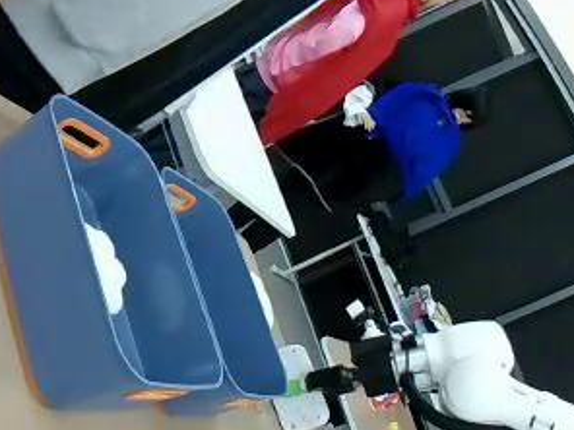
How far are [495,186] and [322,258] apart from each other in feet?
4.700

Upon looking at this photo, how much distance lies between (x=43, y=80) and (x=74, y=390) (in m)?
0.427

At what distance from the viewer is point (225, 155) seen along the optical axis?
62.27 inches

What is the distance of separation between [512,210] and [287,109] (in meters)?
2.563

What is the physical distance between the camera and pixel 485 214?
4746 millimetres

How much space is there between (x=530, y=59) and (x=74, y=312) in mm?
4824

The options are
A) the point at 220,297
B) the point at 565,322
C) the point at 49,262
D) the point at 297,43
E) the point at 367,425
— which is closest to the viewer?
the point at 49,262

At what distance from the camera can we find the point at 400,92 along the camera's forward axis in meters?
3.453

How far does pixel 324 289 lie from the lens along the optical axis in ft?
17.477

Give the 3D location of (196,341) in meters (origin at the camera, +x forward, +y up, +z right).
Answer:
(0.700, -0.128, -0.091)

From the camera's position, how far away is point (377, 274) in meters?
5.083

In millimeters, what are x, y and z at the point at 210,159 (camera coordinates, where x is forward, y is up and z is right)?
(1424, 114, -154)

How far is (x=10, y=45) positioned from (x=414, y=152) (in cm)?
281.4

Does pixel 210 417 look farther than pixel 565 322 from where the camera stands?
No

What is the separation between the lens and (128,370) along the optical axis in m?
0.509

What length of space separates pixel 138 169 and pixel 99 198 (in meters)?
0.058

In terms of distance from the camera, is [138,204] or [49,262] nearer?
[49,262]

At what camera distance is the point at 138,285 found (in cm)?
73.8

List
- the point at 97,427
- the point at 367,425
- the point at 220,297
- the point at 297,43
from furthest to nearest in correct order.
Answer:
the point at 297,43 → the point at 367,425 → the point at 220,297 → the point at 97,427

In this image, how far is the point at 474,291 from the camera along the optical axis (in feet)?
15.361

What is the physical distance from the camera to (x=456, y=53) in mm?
5029

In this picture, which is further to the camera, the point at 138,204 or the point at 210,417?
the point at 210,417

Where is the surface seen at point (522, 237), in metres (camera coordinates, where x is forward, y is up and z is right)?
(4.605, -0.126, 1.602)
